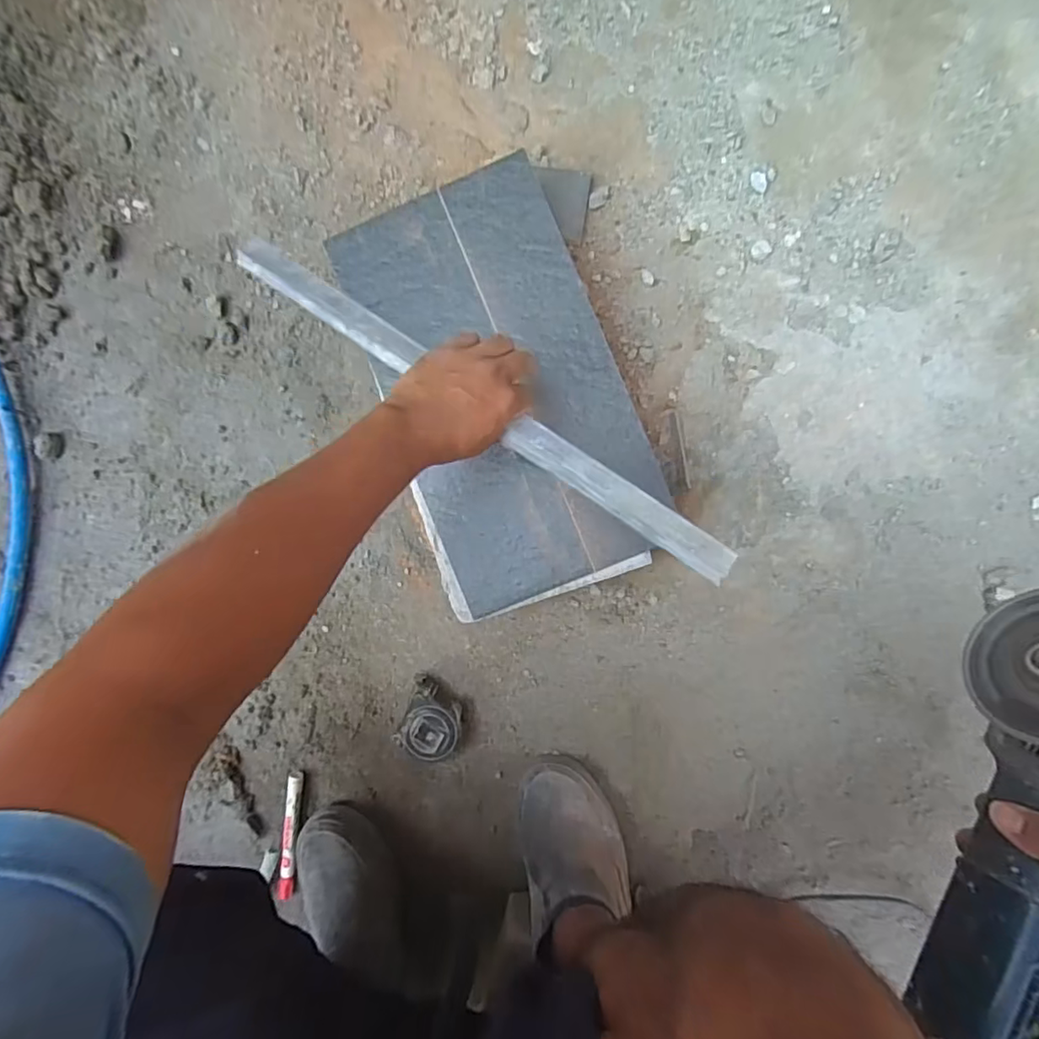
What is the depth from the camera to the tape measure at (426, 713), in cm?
63.1
